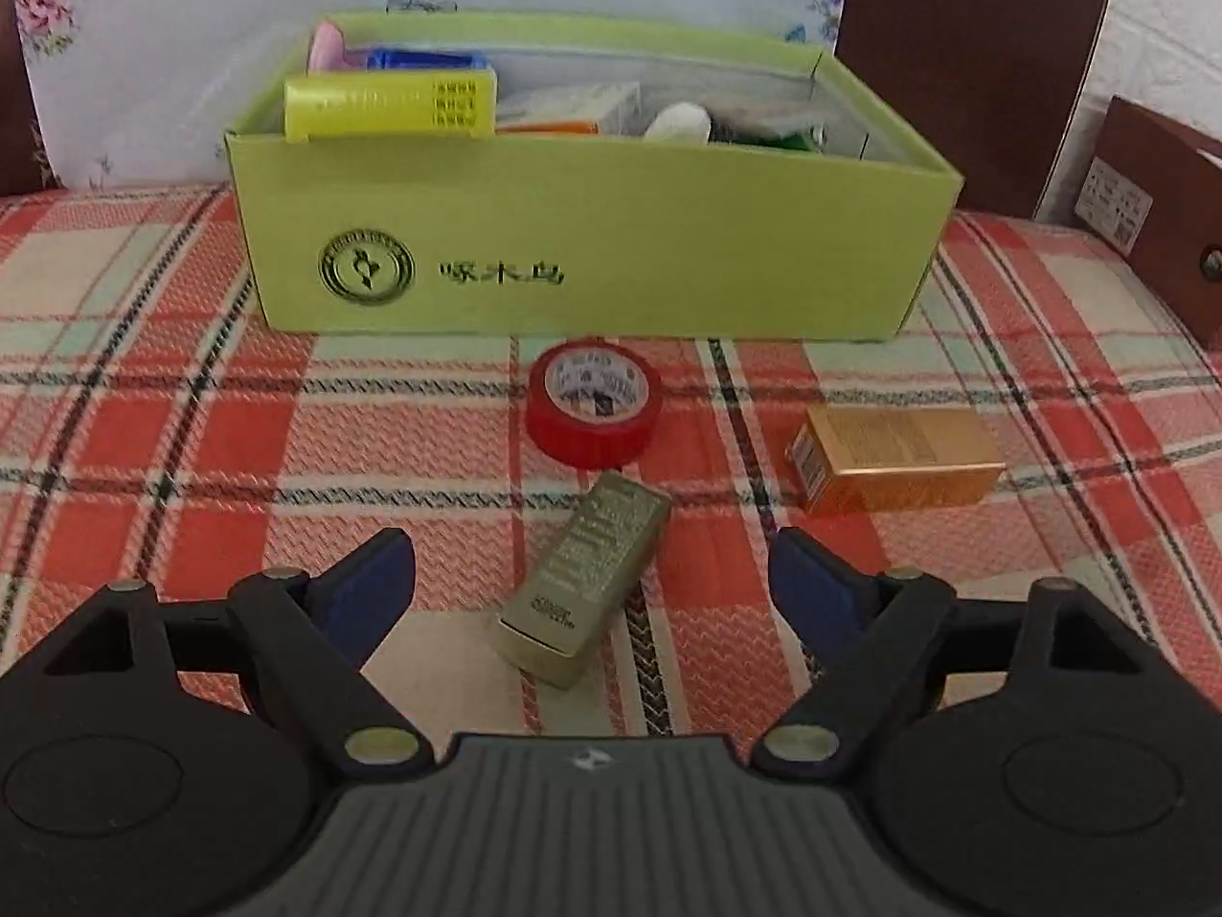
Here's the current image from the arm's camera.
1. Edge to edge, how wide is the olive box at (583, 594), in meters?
The width across the olive box at (583, 594) works out to 0.025 m.
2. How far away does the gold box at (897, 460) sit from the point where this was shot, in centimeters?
In this image, the depth of the gold box at (897, 460) is roughly 22.9 cm.
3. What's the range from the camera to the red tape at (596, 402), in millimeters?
The red tape at (596, 402) has a depth from the camera of 239 mm.
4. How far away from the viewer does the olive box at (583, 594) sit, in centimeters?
Looking through the camera, the olive box at (583, 594) is about 17.9 cm away.
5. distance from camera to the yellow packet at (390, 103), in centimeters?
The camera is separated from the yellow packet at (390, 103) by 19.9 cm.
